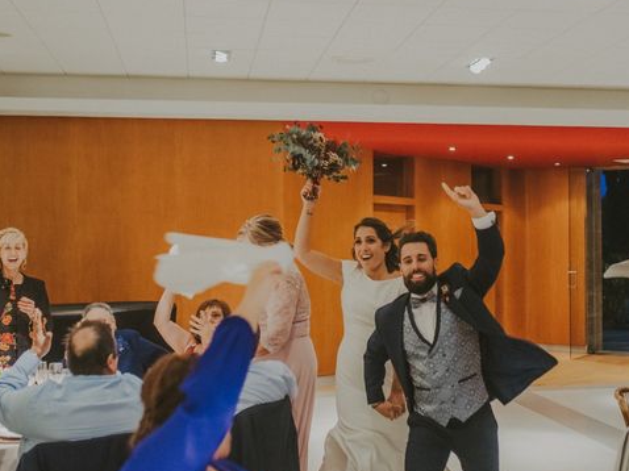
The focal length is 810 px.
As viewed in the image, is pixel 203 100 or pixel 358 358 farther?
pixel 203 100

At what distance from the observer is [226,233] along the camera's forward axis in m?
8.98

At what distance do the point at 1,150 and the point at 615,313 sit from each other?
9.61 meters

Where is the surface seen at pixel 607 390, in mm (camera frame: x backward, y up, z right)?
(-8911, -1724, 3264)

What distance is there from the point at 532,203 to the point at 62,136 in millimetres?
7299

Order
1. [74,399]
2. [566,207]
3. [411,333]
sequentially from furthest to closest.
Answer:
[566,207] → [411,333] → [74,399]

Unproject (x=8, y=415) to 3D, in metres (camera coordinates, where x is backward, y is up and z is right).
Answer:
(-2.72, -0.60, -1.02)

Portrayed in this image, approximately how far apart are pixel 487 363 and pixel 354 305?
2.84ft

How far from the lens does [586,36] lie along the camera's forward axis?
6.55m

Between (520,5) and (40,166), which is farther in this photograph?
(40,166)

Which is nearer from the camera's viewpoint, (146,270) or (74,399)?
(74,399)

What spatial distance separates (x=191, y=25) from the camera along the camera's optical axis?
637 cm

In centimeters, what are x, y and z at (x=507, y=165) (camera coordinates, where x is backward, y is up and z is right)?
(-1218, 107, 293)

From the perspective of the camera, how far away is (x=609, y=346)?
1258 cm

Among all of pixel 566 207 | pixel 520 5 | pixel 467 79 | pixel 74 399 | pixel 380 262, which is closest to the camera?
pixel 74 399

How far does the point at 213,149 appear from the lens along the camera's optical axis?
29.3 feet

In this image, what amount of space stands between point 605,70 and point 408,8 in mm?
2885

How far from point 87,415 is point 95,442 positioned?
0.94 feet

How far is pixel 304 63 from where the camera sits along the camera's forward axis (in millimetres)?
7599

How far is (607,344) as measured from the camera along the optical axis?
1278 centimetres

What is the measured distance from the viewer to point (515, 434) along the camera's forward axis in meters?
6.70

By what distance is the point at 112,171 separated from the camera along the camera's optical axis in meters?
8.77

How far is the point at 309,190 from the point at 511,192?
894cm
